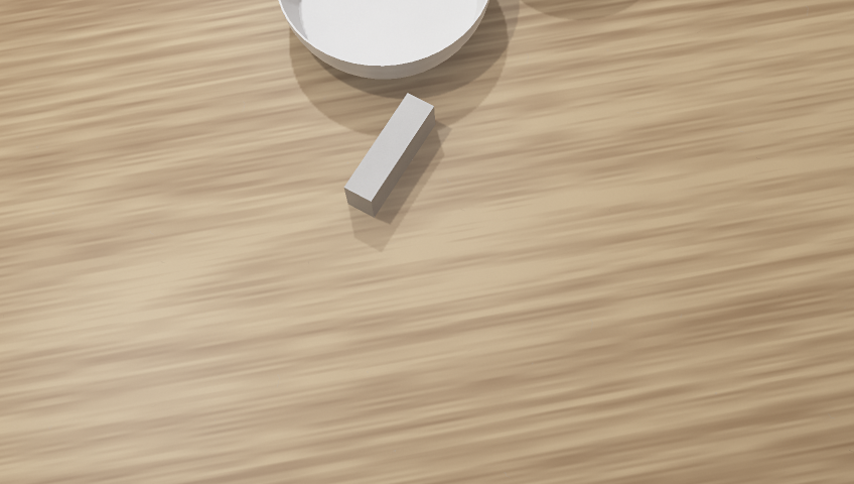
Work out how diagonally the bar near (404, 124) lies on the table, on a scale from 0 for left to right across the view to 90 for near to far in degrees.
59 deg
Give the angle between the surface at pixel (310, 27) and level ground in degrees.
0 deg
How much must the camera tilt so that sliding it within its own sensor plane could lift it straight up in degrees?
67 deg
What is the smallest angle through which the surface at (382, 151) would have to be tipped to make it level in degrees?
0 deg
